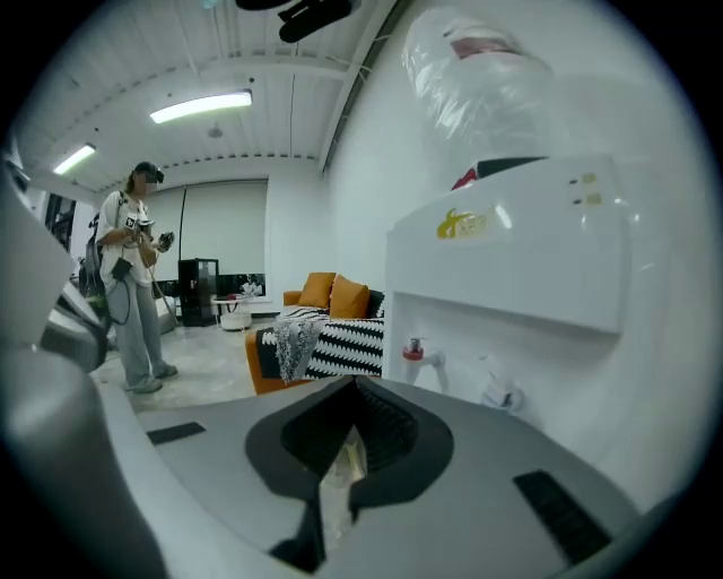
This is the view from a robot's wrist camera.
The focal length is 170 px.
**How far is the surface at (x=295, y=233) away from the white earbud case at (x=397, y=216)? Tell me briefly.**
No white earbud case in view, so I can't say.

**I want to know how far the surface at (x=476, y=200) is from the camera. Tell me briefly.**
Looks like 11 cm.

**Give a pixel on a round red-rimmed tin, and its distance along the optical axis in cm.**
I don't see the round red-rimmed tin anywhere in the frame.

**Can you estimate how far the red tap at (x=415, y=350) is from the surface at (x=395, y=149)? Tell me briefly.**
It's about 104 cm.

